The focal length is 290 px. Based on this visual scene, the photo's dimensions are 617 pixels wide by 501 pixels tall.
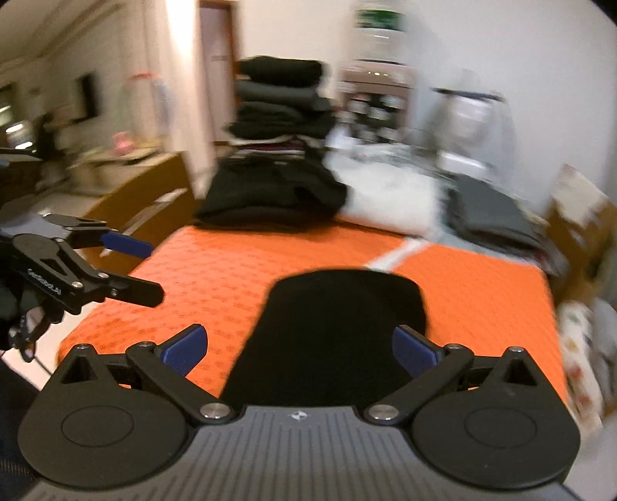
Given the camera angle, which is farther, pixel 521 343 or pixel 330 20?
pixel 330 20

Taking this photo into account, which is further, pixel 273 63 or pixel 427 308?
pixel 273 63

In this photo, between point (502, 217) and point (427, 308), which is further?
point (502, 217)

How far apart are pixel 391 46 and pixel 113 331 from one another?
1.169m

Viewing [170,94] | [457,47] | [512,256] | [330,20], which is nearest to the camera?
[512,256]

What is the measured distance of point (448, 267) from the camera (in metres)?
0.491

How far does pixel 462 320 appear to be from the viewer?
39.5cm

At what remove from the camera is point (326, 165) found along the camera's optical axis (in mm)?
657

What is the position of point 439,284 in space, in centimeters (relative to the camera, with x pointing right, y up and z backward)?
(24.2, -4.4, -45.9)

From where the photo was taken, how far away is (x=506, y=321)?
15.04 inches

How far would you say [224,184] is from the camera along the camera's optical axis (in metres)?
0.610

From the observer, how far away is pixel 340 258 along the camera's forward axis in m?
0.523

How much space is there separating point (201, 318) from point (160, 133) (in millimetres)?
2953

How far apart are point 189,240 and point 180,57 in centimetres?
256.3

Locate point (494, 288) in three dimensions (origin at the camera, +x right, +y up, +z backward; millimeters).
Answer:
(357, -54, -441)

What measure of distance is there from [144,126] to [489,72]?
3.216 m

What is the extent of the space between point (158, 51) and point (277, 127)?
8.584 feet

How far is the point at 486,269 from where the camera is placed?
0.481 m

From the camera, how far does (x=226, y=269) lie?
504mm

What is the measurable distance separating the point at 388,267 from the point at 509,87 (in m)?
1.025

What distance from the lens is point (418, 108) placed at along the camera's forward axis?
101.5 centimetres

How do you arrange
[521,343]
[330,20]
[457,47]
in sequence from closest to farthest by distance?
[521,343] → [457,47] → [330,20]

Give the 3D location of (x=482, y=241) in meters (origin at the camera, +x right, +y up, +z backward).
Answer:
(0.390, 0.038, -0.531)
